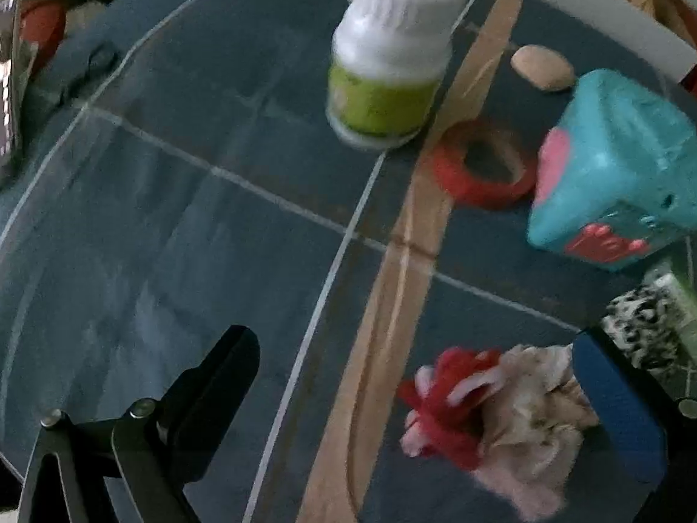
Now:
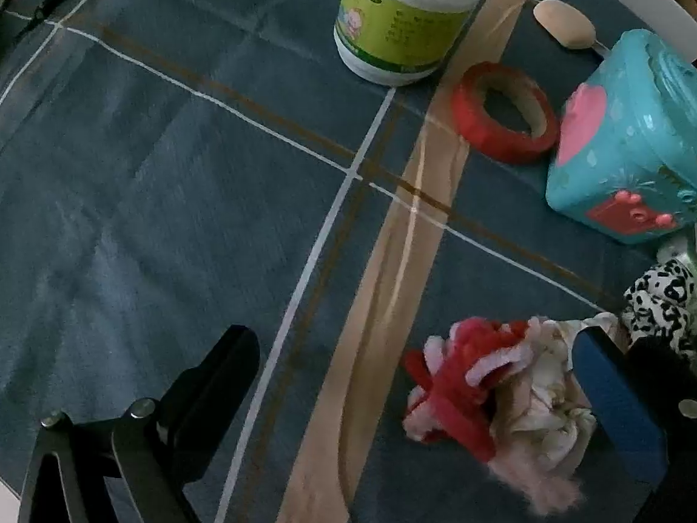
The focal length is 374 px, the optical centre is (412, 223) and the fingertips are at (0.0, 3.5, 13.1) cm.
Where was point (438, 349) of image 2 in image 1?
[427, 376]
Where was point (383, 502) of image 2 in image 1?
[387, 512]
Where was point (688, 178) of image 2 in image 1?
[645, 206]
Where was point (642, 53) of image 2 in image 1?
[596, 94]
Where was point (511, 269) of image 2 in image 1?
[493, 305]
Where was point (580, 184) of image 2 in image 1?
[554, 221]
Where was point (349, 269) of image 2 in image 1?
[350, 314]
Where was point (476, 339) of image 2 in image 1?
[455, 365]
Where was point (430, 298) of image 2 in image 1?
[422, 335]
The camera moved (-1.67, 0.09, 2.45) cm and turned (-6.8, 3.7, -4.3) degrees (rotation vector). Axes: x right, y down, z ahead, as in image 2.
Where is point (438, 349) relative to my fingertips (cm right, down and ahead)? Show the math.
Same point in image 1: (427, 376)
Lens distortion: small
Corrected for the turn = (427, 376) rotated by (6.8, -3.7, 4.3) degrees = (393, 326)
Shift in x = 393 - 438 = -45 px
Pixels from centre = 393 - 412 = -19 px
Depth = (focal length * move right - pixels from centre * move ahead) / shift = (374 * (-1.67) - (-19) * 2.45) / (-45) = (-624.58 - (-46.55)) / (-45) = -578.03 / (-45) = 12.8 cm
Right of the camera ~ 0.9 cm
Down from the camera ~ 4.5 cm
From the fingertips = (right, down, depth) - fingertips = (0.9, 4.5, 12.8) - (0.0, 3.5, 13.1) = (0.9, 1.0, -0.3) cm
Between the fingers? yes
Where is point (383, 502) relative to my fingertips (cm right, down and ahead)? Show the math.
Same point in image 1: (387, 512)
Lens distortion: too large to triangulate
Estimated depth ~ 11.3 cm
Right of the camera ~ -1.1 cm
Down from the camera ~ 10.6 cm
From the fingertips = (right, down, depth) - fingertips = (-1.1, 10.6, 11.3) - (0.0, 3.5, 13.1) = (-1.1, 7.1, -1.8) cm
Between the fingers? no
